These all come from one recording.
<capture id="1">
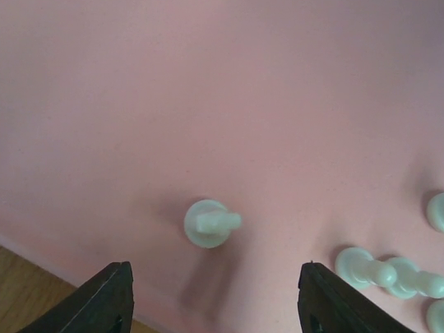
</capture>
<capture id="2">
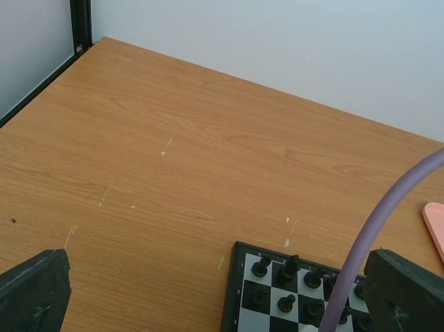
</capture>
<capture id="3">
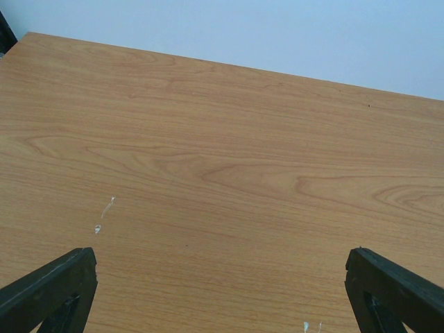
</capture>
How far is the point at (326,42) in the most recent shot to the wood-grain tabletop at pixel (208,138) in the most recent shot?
approximately 217 mm
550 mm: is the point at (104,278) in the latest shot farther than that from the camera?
no
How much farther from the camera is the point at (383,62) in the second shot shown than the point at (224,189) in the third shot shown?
326 mm
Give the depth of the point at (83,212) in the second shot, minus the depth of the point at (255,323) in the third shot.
155 mm
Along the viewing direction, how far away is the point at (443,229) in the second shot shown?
approximately 516 mm
